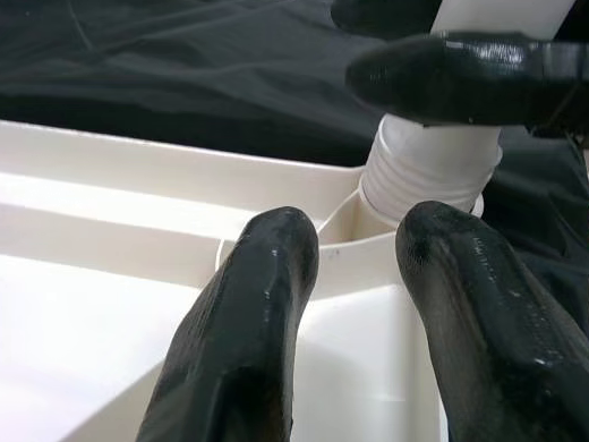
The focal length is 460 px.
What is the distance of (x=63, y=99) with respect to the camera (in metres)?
0.283

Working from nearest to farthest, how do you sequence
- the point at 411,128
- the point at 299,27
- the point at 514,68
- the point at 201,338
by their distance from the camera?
1. the point at 201,338
2. the point at 514,68
3. the point at 411,128
4. the point at 299,27

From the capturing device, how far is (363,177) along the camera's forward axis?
205mm

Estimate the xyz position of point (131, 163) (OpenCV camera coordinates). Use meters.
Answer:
(-0.081, -0.029, 0.234)

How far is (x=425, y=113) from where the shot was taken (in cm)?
14.1

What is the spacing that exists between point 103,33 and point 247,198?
0.773ft

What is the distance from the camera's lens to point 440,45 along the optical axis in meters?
0.127

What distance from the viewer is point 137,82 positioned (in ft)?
1.005

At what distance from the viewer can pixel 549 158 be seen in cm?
27.6

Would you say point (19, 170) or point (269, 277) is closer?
point (269, 277)

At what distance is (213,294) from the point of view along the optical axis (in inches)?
2.68

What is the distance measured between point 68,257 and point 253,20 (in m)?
0.290

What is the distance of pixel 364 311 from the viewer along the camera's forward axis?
186 millimetres

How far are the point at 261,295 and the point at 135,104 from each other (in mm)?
250

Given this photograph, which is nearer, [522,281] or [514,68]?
[522,281]

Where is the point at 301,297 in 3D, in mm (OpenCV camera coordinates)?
(2, 13, 80)

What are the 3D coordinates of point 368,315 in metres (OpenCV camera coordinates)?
(0.030, 0.038, 0.184)

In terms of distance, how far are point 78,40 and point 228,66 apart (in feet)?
0.409

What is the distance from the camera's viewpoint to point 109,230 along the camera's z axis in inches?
7.74

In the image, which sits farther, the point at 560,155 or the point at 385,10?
the point at 560,155

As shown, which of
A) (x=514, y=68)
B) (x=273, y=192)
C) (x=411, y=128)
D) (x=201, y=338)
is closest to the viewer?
(x=201, y=338)

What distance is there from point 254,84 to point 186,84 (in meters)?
0.046

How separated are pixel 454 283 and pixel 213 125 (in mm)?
228
